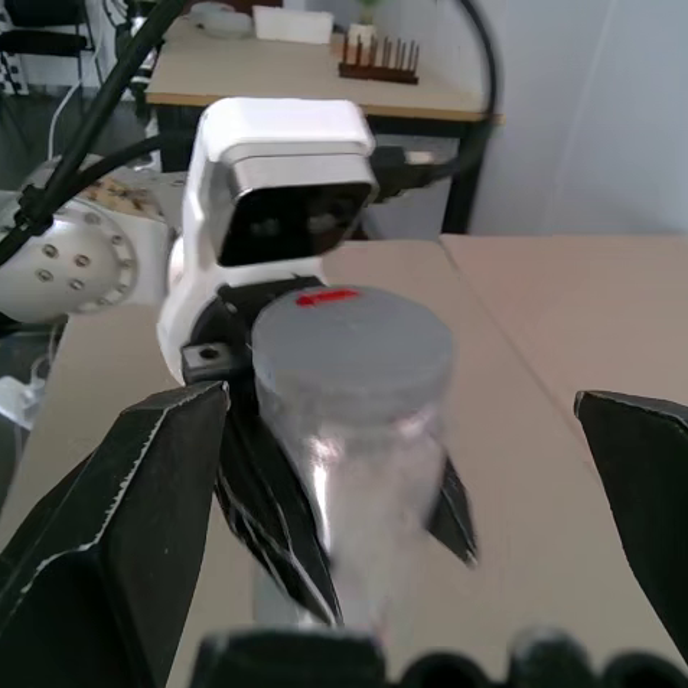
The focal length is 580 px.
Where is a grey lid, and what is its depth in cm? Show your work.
Position in the image: (349, 352)
Edges: (253, 349), (452, 358)
Apparent size = sqrt((452 - 253)^2 + (358 - 349)^2) = 199 px
True size: about 4.2 cm
Depth = focal length * true size / apparent size = 580 * 4.2 / 199 = 12.2 cm
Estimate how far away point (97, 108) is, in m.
0.183
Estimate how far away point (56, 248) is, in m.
0.246
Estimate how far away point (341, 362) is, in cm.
11.8
